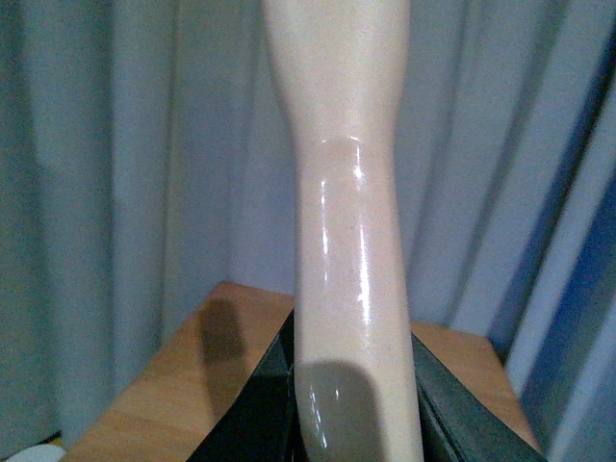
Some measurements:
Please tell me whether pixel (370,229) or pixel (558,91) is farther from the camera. pixel (558,91)
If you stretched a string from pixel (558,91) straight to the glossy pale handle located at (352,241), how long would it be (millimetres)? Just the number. 561
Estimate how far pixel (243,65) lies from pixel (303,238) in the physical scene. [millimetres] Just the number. 568
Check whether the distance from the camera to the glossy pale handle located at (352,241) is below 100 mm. Yes
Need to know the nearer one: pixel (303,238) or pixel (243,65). pixel (303,238)
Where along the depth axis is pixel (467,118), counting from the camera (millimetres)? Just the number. 542
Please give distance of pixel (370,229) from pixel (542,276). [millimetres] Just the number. 568
